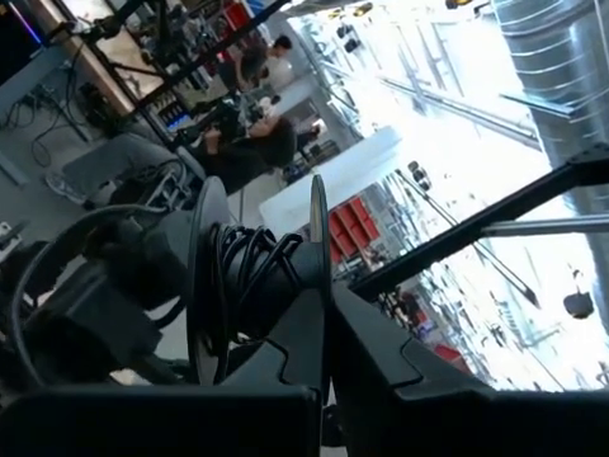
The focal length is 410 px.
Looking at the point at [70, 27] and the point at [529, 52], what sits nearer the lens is the point at [70, 27].
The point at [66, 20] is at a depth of 1.75 metres.
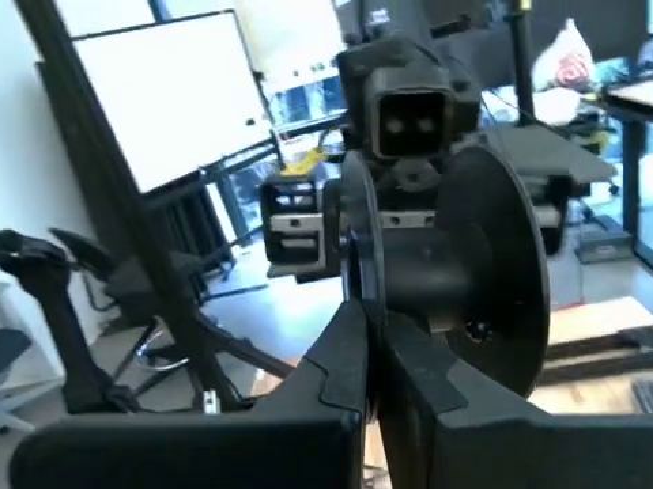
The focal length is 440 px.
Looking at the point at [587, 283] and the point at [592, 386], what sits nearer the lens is the point at [592, 386].
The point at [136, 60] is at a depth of 2.49 metres.
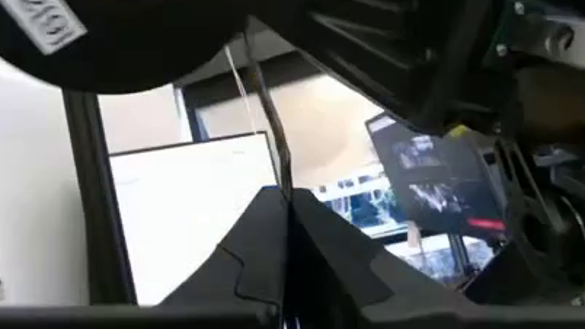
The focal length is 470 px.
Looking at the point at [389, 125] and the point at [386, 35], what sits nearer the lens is the point at [386, 35].
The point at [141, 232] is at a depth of 2.56 metres.
